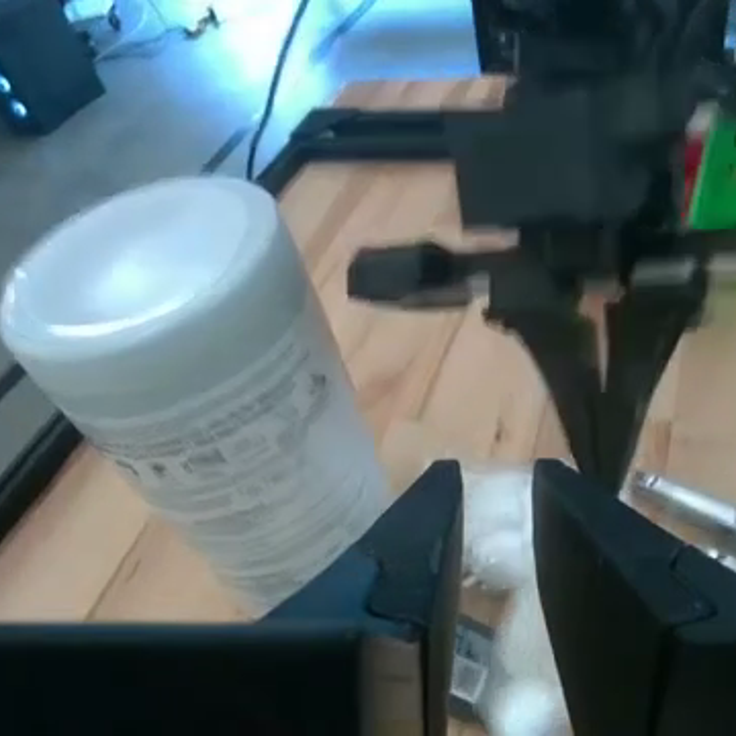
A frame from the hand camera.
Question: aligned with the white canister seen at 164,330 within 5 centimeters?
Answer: nope

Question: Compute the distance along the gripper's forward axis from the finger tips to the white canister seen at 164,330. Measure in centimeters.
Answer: Roughly 10.2 centimeters ahead of the tips.

